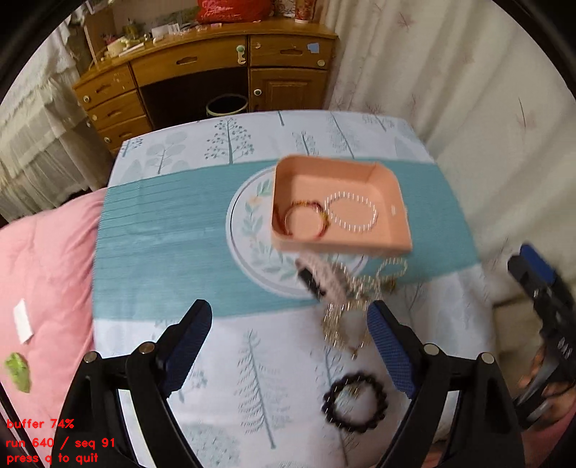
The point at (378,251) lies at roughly 26.4 cm from the camera.
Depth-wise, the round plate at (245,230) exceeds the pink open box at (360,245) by 4.3 cm.
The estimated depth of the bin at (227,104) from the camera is 106.2 cm.
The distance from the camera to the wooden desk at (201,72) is 70.7 cm.
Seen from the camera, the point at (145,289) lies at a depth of 24.8 cm.
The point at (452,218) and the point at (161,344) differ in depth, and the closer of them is the point at (161,344).
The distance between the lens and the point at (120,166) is 31.9 cm.
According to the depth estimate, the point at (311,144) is 36.0 cm from the camera.
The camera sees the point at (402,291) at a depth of 27.4 cm.
